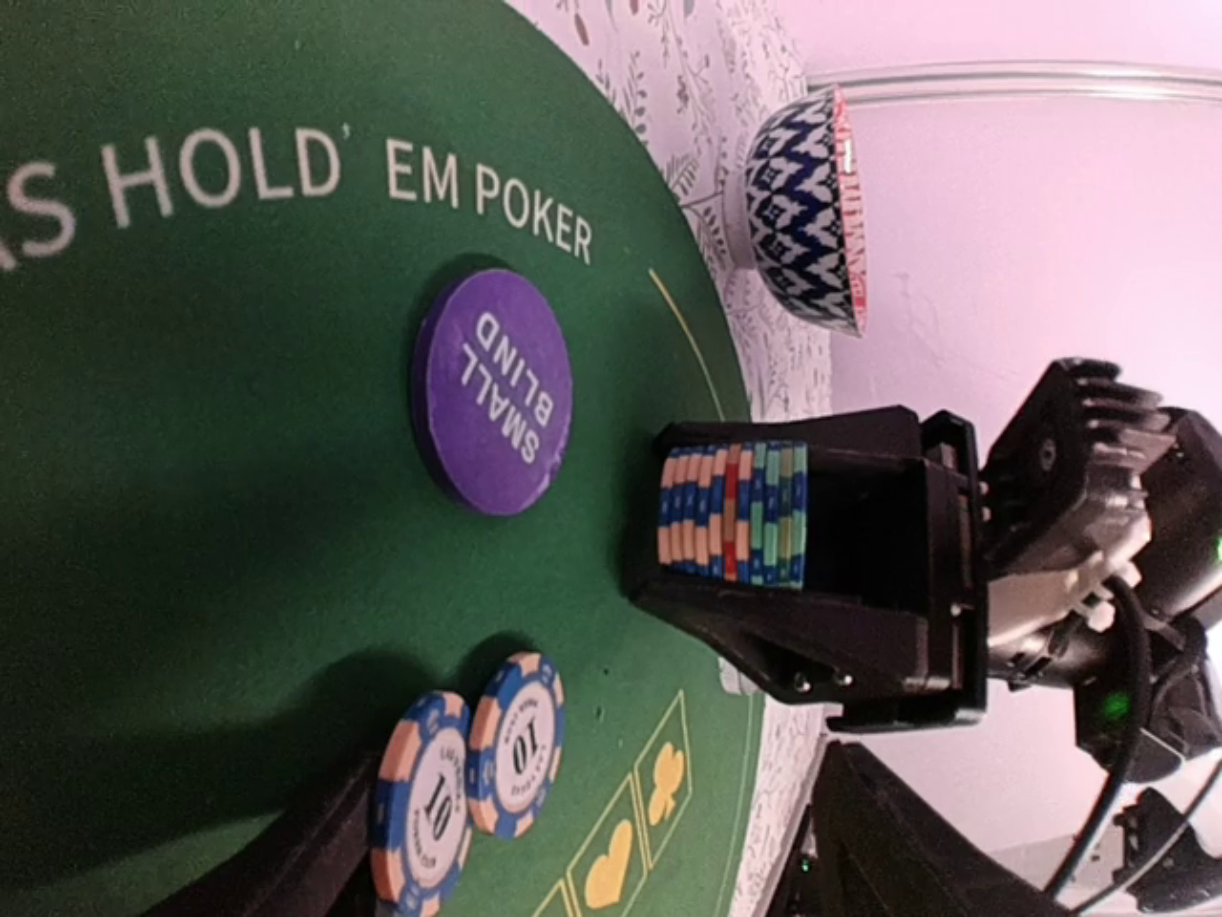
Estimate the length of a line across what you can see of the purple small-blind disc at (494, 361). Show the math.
Physical size ≈ 4.6 cm
Edges: (494, 270), (494, 516)
Size in the image = 516 - 270 = 246 px
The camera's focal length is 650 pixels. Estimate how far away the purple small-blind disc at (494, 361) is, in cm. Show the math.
Distance from the camera = focal length * physical size / size in the image = 650 * 4.6 / 246 = 12.2 cm
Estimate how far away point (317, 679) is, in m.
0.084
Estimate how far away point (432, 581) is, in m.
0.108
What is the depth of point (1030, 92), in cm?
49.8
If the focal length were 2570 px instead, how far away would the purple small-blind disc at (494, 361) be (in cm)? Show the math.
Distance from the camera = focal length * physical size / size in the image = 2570 * 4.6 / 246 = 48.1 cm
